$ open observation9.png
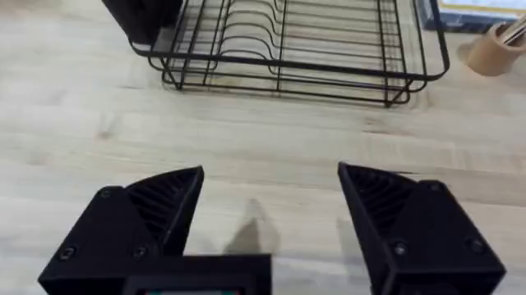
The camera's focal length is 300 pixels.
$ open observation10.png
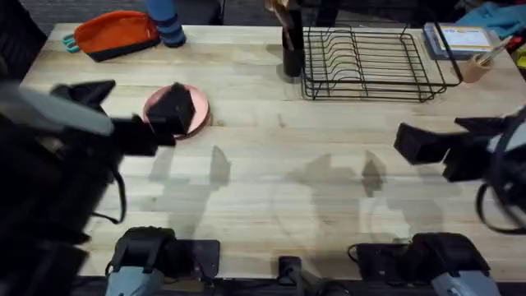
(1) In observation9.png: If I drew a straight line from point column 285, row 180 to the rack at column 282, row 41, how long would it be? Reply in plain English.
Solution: Just about 243 mm.
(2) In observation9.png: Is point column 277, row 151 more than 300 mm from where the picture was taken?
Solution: Yep
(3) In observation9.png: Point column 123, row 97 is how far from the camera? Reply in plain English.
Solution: The depth is 451 mm.
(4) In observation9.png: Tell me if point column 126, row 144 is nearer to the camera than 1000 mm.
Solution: Yep
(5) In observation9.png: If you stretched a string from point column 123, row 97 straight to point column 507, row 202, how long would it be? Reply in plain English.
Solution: I get 548 mm.
